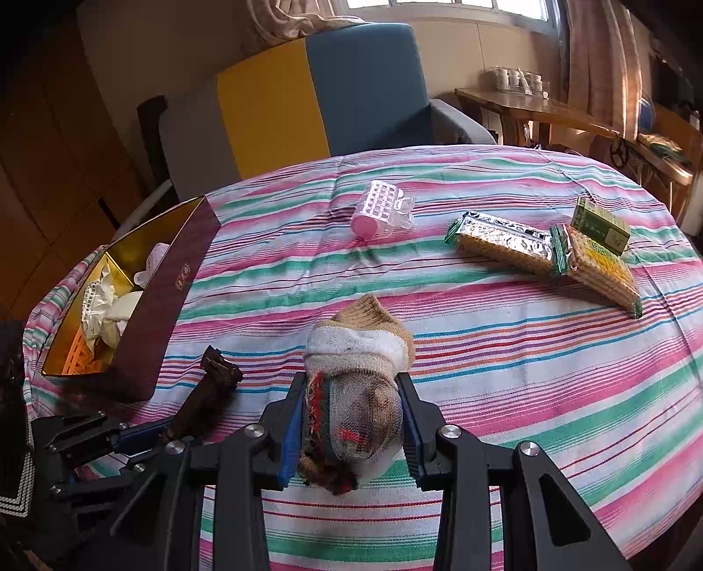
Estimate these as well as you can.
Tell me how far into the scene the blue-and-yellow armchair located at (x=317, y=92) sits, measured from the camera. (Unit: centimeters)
69.3 centimeters.
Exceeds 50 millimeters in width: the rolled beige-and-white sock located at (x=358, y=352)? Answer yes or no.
No.
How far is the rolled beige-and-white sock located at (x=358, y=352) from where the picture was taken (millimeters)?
104 millimeters.
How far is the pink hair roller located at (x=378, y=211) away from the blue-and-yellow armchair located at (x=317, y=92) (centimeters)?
80.2 centimeters.
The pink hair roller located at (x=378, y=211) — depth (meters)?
0.232 meters.
